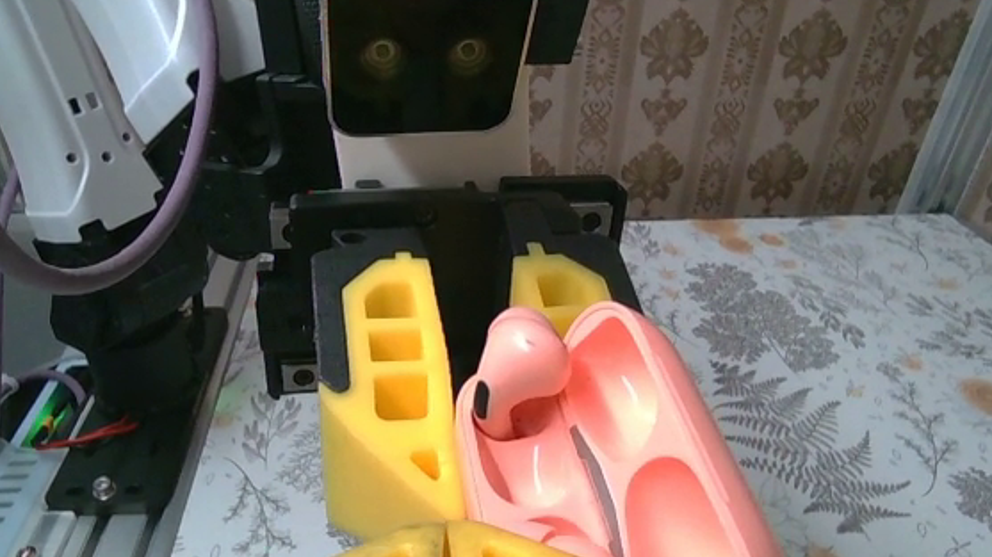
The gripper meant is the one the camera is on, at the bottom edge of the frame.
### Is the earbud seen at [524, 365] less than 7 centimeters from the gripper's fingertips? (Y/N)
Y

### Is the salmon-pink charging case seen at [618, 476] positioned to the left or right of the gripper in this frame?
right

